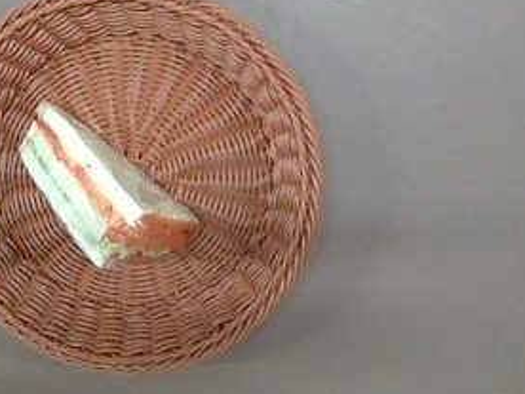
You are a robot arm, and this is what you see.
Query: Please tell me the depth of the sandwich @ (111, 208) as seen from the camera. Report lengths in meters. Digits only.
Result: 0.482
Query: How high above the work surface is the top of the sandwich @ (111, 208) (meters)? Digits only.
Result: 0.126
